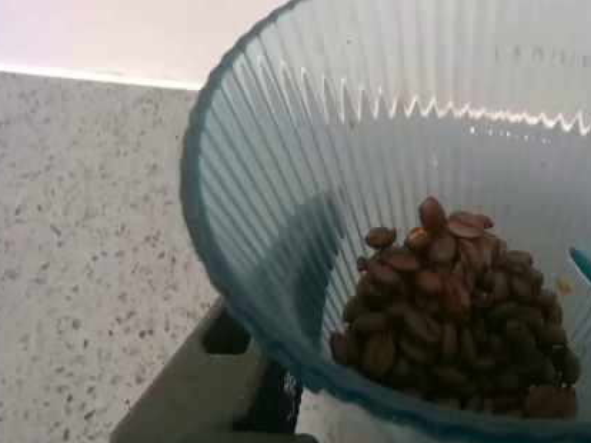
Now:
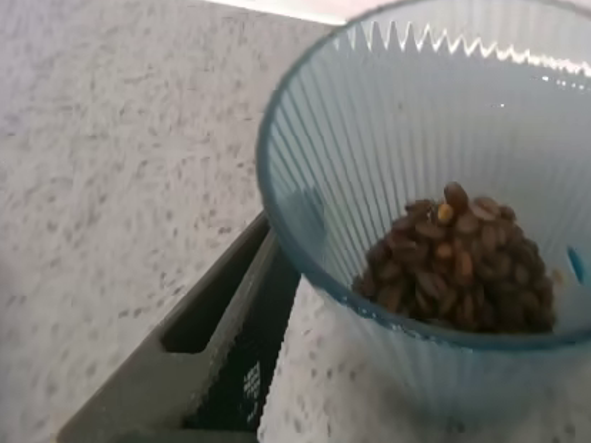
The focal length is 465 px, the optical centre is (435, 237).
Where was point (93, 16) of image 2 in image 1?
out of view
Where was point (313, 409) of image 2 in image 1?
out of view
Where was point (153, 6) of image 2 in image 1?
[53, 93]
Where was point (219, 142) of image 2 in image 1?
[135, 232]
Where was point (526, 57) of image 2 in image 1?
[459, 114]
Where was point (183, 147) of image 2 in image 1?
[92, 243]
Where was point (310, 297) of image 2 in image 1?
hidden
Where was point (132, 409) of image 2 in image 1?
on the gripper
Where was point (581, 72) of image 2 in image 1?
[519, 123]
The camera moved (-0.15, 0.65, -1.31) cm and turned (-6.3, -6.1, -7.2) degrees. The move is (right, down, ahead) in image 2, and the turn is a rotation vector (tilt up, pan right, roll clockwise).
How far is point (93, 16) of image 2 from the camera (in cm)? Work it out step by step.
Match in image 1: out of view, so can't triangulate
Depth ≈ 28.5 cm
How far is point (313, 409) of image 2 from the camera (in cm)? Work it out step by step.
Match in image 1: out of view, so can't triangulate
Depth ≈ 16.2 cm
